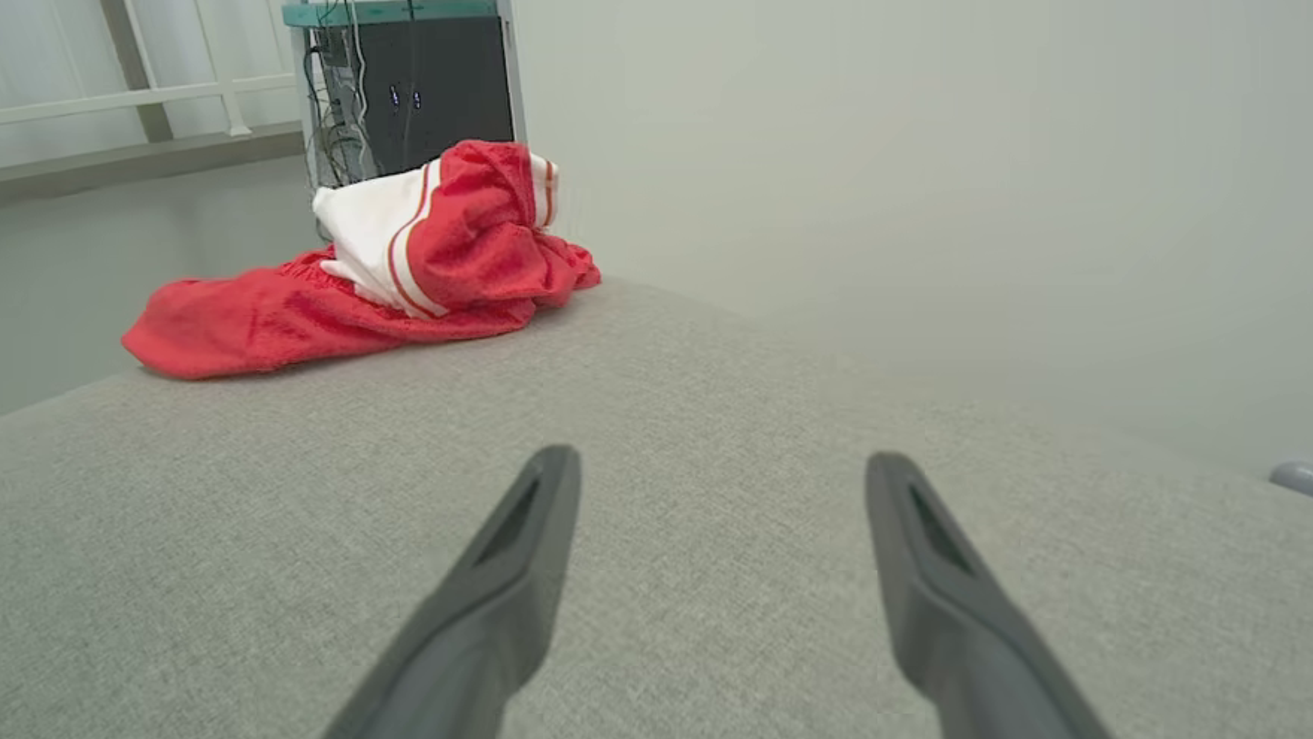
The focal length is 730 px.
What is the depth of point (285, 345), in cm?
38.8
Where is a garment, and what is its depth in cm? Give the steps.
Position in the image: (439, 269)
Opposite edges: (133, 354), (552, 214)
Size in pixels = √((552 − 133)² + (354 − 214)²) = 442 px
Actual size ≈ 25.7 cm
Distance from the camera = focal length × actual size / size in pixels = 730 × 25.7 / 442 = 42.4 cm
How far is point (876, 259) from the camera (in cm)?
74.1
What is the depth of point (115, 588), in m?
0.255
